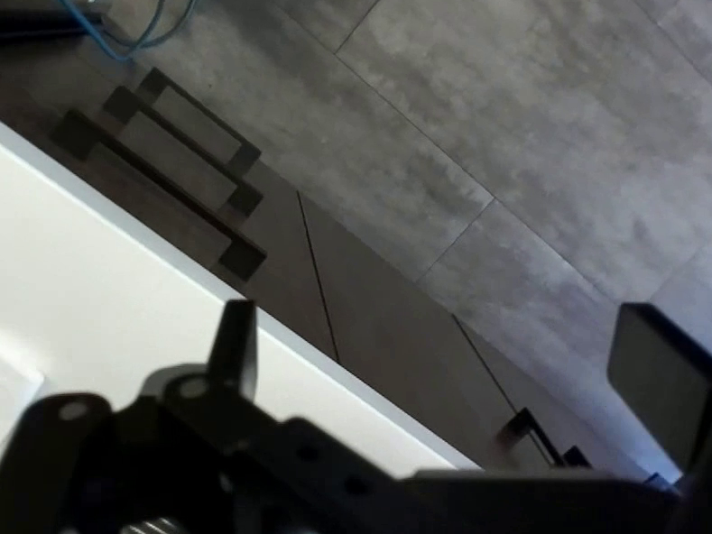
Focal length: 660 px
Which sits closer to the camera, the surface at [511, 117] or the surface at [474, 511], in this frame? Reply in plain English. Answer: From the camera's viewpoint, the closer of the surface at [511, 117] and the surface at [474, 511] is the surface at [474, 511].
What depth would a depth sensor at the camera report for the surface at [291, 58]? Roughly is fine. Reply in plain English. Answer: The estimated depth of the surface at [291, 58] from the camera is 1179 mm.
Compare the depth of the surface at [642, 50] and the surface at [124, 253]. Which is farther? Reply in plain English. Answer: Of the surface at [642, 50] and the surface at [124, 253], the more distant from the viewpoint is the surface at [642, 50].
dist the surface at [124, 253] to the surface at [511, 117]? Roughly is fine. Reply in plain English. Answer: The surface at [511, 117] lies at a distance from the surface at [124, 253] of about 985 mm.
